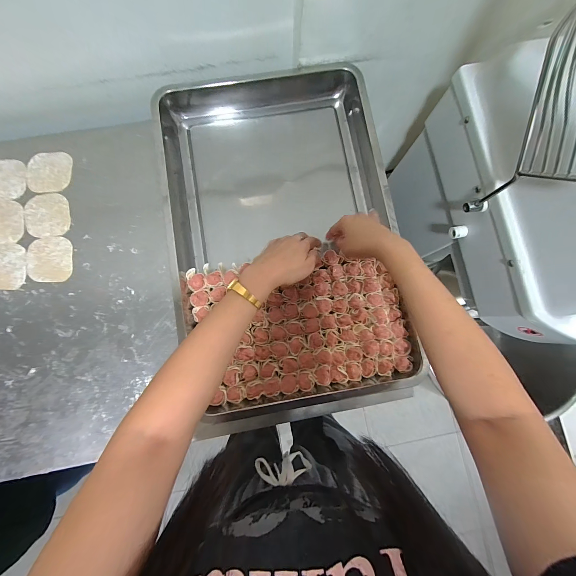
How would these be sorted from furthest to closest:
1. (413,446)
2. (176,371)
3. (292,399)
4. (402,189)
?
(413,446), (402,189), (292,399), (176,371)

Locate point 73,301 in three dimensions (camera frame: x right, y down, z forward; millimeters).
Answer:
(-380, 24, 476)

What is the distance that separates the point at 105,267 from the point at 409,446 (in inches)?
52.12

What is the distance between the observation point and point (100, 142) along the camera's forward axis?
49.8 cm

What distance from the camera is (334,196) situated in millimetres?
525

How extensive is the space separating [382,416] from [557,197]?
109.9 cm

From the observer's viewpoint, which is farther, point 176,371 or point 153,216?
point 153,216

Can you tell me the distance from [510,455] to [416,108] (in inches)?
29.09

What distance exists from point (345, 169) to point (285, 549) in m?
0.548

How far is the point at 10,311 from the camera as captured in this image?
47.6cm

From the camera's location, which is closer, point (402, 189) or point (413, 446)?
point (402, 189)

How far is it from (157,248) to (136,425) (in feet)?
1.087

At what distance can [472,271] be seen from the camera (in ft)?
1.768

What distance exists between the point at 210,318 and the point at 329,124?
45.5cm

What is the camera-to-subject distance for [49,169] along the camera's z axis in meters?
0.500

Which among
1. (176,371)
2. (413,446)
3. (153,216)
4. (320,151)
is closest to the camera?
(176,371)

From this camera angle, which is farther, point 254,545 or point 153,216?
point 153,216

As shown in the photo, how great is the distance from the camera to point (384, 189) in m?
0.475

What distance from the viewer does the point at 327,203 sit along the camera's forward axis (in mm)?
526

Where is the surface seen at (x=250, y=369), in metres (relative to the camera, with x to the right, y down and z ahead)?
(-0.060, 0.133, 0.435)

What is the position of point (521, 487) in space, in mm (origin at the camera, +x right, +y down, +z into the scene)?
(173, 148, 199)

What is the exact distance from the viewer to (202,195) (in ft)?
1.681

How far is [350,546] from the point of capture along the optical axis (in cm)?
18.7
